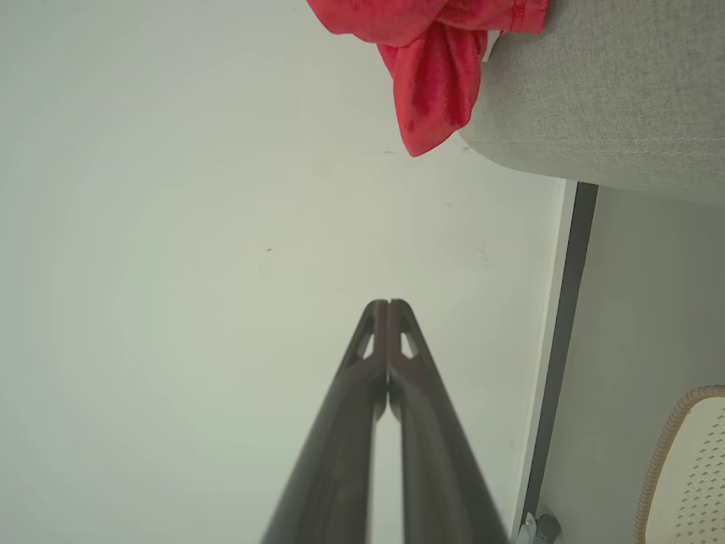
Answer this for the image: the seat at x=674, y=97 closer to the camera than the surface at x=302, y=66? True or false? True
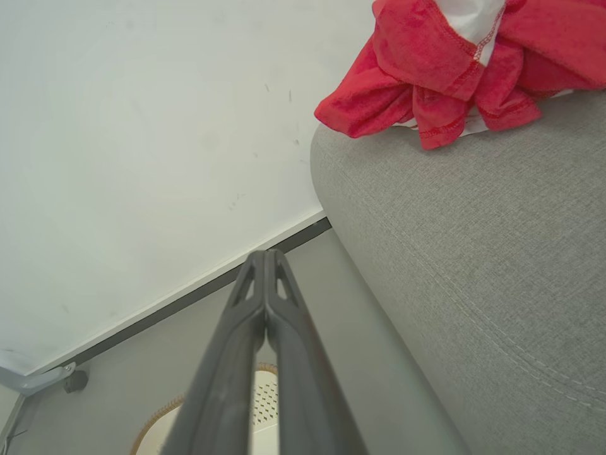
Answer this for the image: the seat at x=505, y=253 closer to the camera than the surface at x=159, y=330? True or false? True
